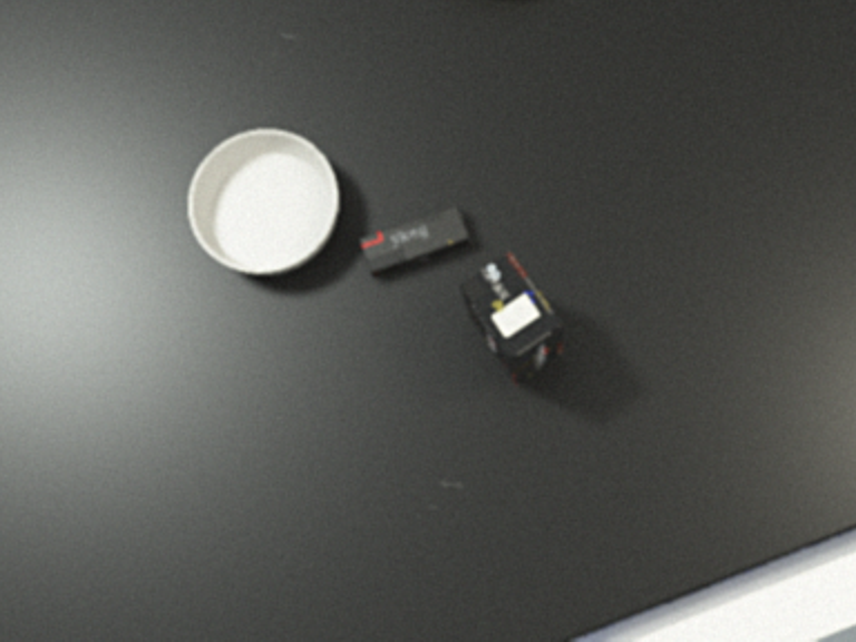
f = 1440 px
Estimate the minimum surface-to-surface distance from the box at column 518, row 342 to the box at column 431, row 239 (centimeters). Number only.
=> 4
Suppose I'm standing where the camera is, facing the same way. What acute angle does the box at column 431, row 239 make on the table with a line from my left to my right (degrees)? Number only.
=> 19
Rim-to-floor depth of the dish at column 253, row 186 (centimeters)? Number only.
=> 2
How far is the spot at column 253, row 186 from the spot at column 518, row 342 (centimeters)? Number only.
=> 20
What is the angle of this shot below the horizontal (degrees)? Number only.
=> 77
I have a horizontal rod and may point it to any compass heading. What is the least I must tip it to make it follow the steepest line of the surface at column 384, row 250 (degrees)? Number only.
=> 0
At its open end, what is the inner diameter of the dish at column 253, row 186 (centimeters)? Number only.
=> 8
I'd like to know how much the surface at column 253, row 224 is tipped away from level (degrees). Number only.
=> 0
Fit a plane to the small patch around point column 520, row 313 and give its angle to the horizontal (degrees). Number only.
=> 0
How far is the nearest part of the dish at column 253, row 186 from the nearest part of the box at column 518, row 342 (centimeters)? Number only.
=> 9
